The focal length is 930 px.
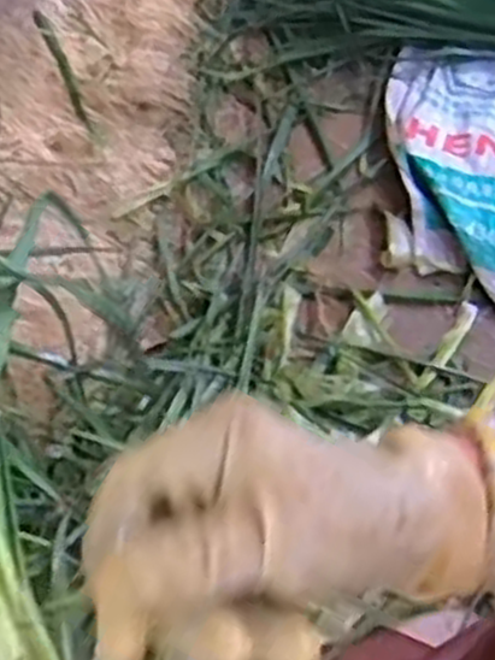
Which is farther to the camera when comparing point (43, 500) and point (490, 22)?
point (490, 22)

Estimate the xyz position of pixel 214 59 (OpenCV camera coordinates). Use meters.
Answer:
(-0.045, -0.354, 1.197)

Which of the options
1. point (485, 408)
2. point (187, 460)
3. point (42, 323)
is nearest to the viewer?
point (187, 460)

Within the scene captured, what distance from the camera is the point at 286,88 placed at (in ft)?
3.893

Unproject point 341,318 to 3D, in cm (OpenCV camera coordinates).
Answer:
(10.3, -1.3, 103.1)

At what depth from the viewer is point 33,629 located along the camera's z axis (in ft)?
1.489

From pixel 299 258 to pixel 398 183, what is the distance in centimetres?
15.4

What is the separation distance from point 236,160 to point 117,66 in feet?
0.610

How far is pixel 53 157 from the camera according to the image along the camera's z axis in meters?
0.941

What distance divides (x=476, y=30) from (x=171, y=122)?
41.0 centimetres

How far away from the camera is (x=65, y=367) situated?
892mm

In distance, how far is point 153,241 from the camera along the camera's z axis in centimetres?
108.8

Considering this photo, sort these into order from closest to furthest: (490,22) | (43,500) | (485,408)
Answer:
(485,408), (43,500), (490,22)

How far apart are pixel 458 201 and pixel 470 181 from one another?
0.101 feet

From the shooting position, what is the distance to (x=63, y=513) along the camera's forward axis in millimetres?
808

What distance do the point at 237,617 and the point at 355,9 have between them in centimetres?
98.5

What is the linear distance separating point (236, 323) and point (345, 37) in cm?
43.0

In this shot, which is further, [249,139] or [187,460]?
[249,139]

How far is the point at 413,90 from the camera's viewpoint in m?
1.127

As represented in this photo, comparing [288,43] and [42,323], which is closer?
[42,323]

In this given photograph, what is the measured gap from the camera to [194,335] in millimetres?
988

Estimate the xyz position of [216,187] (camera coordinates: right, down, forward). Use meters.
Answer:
(-0.037, -0.170, 1.106)

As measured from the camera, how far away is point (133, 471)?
1.124 ft
